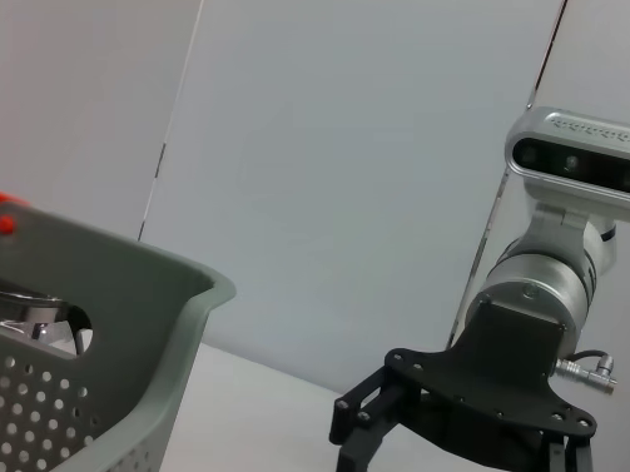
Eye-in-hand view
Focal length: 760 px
### From where this photo was taken, how far away is point <426, 416>?
Seen from the camera, point <426, 416> lies at a depth of 32.9cm.

### From where this photo was taken, how far away is point <353, 178>?
Seen from the camera, point <353, 178> lies at a depth of 83.4cm.

### From where this photo was taken, how far away is point <254, 269>?
Seen from the camera, point <254, 269> lies at a depth of 86.2cm.

### From where this photo was taken, how far away is point <609, 435>?
Seen from the camera, point <609, 435> lies at a depth of 78.4cm.

### From where this photo was taken, how far away is point <477, 14>?
Seen from the camera, point <477, 14> lies at a depth of 80.3cm.

### From where this photo was taken, how far away is point <460, 24>?
Seen from the camera, point <460, 24> lies at a depth of 80.7cm.

### In this photo, does point <313, 93> lie less than 30cm from the point the shot was taken from? Yes or no?
No

### Distance from point <460, 24> to point <477, 14>?
The 3D distance between point <477, 14> and point <460, 24> comes to 2.0cm.

